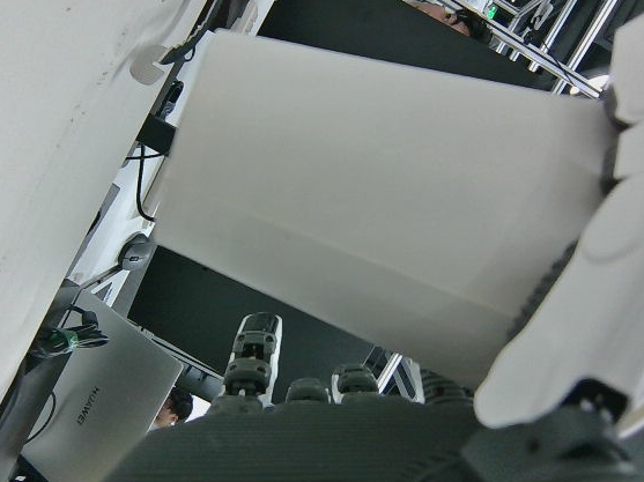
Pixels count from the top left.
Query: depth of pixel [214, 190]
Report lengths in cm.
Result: I'd say 12.5 cm.
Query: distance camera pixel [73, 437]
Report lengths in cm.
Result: About 86.9 cm from the camera.
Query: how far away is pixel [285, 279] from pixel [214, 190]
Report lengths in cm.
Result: Close to 2.7 cm.
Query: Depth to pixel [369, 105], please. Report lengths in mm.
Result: Maybe 115 mm.
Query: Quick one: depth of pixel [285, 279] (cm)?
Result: Maybe 12.8 cm.
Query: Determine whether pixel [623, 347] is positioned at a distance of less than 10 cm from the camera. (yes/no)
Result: Yes
